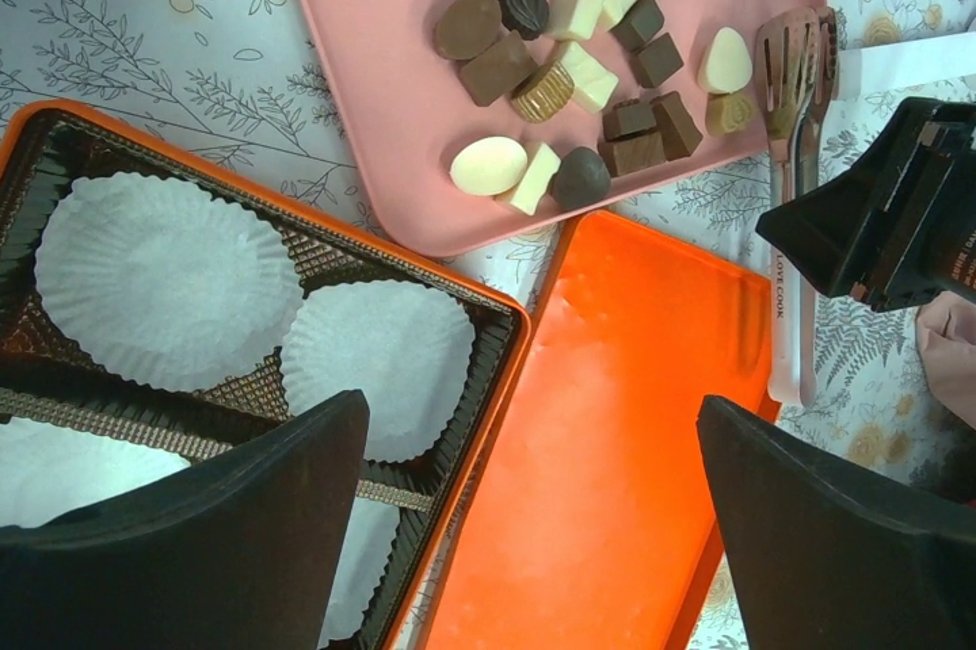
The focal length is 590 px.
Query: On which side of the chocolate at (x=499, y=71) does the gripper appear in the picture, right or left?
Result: right
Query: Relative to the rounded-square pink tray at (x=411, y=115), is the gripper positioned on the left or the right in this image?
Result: right
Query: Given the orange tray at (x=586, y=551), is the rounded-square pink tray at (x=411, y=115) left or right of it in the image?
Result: left
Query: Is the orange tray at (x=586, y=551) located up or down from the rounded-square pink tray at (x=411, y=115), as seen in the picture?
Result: down
